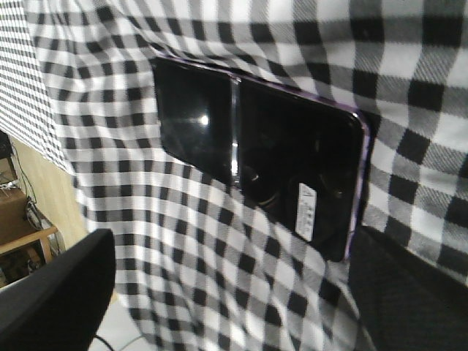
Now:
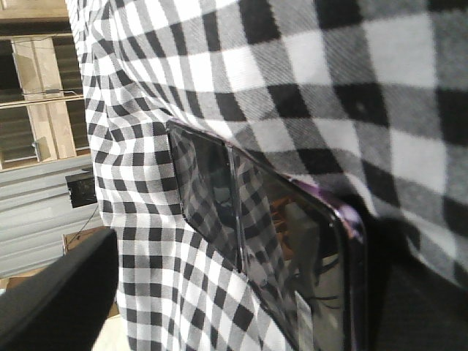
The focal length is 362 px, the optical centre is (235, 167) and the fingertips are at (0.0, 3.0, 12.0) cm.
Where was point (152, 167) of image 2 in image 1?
[123, 103]
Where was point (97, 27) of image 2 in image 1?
out of view
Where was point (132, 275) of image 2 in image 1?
[103, 203]
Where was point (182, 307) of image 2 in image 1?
[162, 221]
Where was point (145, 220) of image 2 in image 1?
[113, 154]
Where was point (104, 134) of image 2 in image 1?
[63, 72]
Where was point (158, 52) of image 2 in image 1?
out of view
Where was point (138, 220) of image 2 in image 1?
[106, 154]
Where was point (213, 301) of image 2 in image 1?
[196, 210]
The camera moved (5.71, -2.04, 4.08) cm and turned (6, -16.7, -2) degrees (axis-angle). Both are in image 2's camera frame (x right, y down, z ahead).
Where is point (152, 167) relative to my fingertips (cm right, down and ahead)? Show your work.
Same point in image 1: (123, 103)
Lens distortion: small
With the camera's turn undone = (123, 103) rotated by (-6, 16.7, 2) degrees = (234, 142)
Parallax in x = 234 - 152 = 82 px
Pixels from centre = 234 - 235 = -1 px
Depth = (focal length * move right - pixels from centre * move ahead) / parallax = (362 * 5.71 - (-1) * 4.08) / 82 = (2067.02 - (-4.08)) / 82 = 2071.1 / 82 = 25.3 cm
Right of the camera = (x - centre x) * depth / focal length = (152 - 235) * 25.3 / 362 = -5.8 cm
Down from the camera = (y - centre y) * depth / focal length = (167 - 167) * 25.3 / 362 = 0.0 cm
Offset = (right, down, depth) - fingertips = (-5.8, 0.0, 25.3) - (0.0, 3.0, 12.0) = (-5.8, -3.0, 13.3) cm
Would closing now pinch that exact spot? no
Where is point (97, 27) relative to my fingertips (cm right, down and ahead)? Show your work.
Same point in image 1: out of view, so can't triangulate
Depth: about 19.7 cm
Right of the camera = (x - centre x) * depth / focal length = (97 - 235) * 19.7 / 362 = -7.5 cm
Down from the camera = (y - centre y) * depth / focal length = (27 - 167) * 19.7 / 362 = -7.6 cm
Offset = (right, down, depth) - fingertips = (-7.5, -7.6, 19.7) - (0.0, 3.0, 12.0) = (-7.5, -10.6, 7.7) cm
Would closing now pinch that exact spot? no
